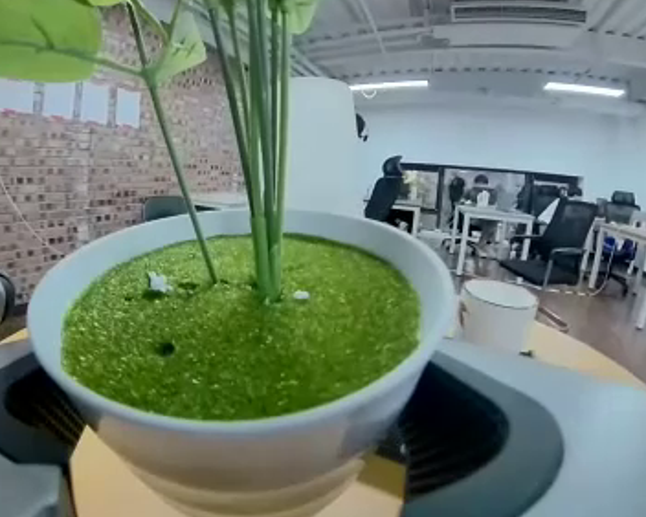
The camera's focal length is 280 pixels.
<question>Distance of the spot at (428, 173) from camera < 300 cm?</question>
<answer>No.</answer>
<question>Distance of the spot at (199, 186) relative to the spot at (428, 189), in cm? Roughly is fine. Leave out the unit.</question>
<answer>399</answer>
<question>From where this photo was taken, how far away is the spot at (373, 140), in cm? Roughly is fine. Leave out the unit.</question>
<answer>479</answer>
